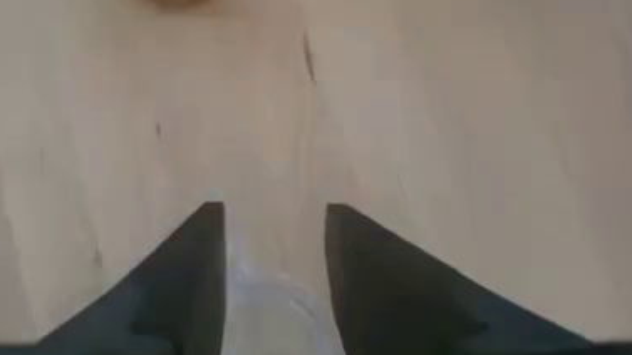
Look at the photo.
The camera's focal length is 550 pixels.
### Tell me the distance from the viewpoint to pixel <280, 206>.
A: 41.0 cm B: 28.1 cm C: 19.3 cm
B

### Of pixel <378, 312> and pixel <336, 190>, which sits deeper in the scene?
A: pixel <378, 312> B: pixel <336, 190>
B

### What is the distance between the camera and pixel <621, 231>?
A: 3.8 cm B: 7.4 cm C: 14.3 cm D: 27.6 cm
D

### Need depth of pixel <349, 84> from the camera.
A: 14.1 cm B: 28.5 cm
B

### How far back from the lens is pixel <307, 151>?
A: 28.3 cm B: 19.0 cm
A

### Give me the depth of pixel <64, 243>.
A: 60.3 cm B: 28.2 cm
B

### Straight-line distance, pixel <280, 206> to pixel <336, 190>?
A: 1.8 cm B: 2.9 cm C: 1.1 cm D: 0.7 cm
B

